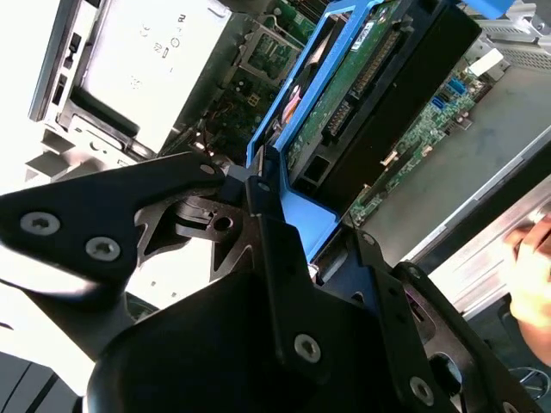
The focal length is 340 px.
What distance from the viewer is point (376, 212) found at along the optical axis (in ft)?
1.473

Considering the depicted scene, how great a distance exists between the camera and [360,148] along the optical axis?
0.412ft

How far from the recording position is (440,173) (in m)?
0.368

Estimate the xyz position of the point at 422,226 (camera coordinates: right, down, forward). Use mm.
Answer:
(144, 21, 330)

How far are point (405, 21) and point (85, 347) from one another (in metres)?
0.126

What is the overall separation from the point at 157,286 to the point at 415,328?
556 mm

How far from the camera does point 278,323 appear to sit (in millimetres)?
68

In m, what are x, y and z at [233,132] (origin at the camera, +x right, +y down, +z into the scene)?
(-0.050, -0.088, 0.419)

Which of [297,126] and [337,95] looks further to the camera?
[297,126]

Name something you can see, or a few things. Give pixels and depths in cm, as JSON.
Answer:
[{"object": "disk", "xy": [371, 77], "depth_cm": 11.9}]

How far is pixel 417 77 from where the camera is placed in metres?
0.114

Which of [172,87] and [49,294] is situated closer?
[49,294]

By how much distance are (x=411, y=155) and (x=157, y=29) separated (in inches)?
12.20

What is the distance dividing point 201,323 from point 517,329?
0.816 metres

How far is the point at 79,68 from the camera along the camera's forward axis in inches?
10.07

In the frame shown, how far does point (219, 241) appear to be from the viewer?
0.371 ft

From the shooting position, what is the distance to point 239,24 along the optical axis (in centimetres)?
28.6

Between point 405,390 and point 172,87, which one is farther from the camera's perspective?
point 172,87
